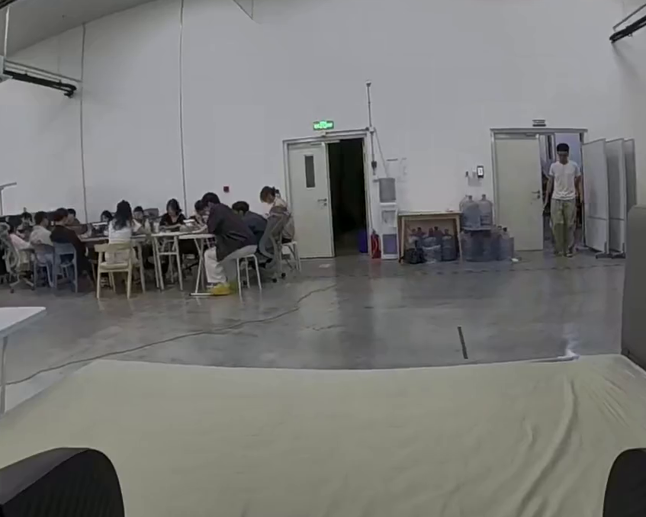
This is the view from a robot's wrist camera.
Please report the distance between the lens and point [480, 491]. Answer in meters. A rough figure will do.
Answer:
0.7 m
Please report the distance between the lens and point [417, 218]. Answer in meters. A rough figure will do.
Answer:
6.8 m
Please report the distance between the lens and point [83, 254]. Answer in meters. A rough figure will do.
Answer:
5.6 m
Please report the distance between the lens and point [443, 13]. Answer in meters. A rough figure will do.
Answer:
6.5 m
Please report the distance between the lens and point [300, 1]. Answer in meters. A rough figure will do.
Answer:
6.9 m
Please report the distance between the lens and point [292, 348]. Answer in meters. A rough figure will do.
Answer:
3.1 m
